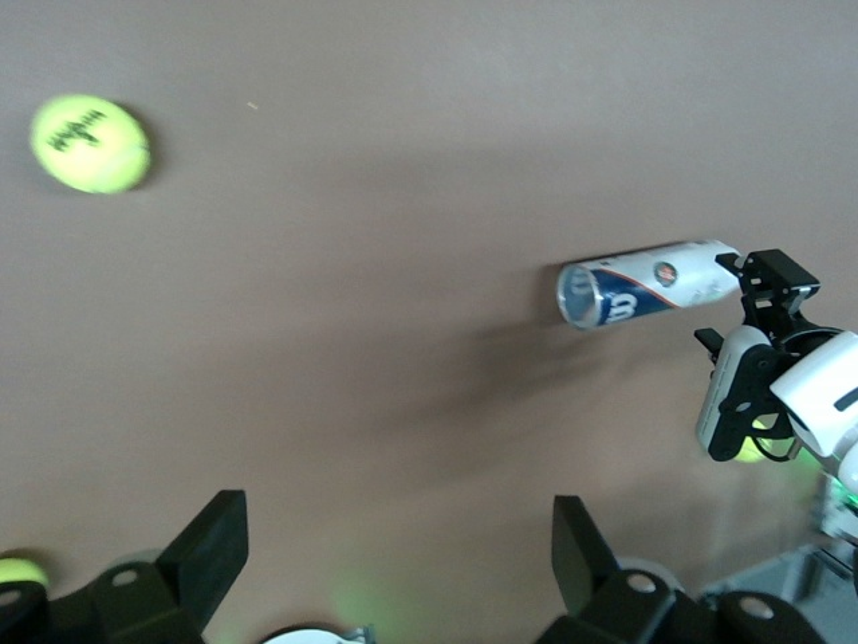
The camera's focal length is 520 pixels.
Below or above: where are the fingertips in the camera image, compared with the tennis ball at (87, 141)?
Below.

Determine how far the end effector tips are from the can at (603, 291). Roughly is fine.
0.43 metres.

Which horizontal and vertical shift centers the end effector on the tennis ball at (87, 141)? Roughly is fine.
Left: 0.23 metres / up: 0.17 metres.

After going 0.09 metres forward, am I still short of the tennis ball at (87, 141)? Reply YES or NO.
YES.

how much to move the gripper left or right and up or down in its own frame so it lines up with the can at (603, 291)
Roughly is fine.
Right: 0.19 metres / up: 0.07 metres.

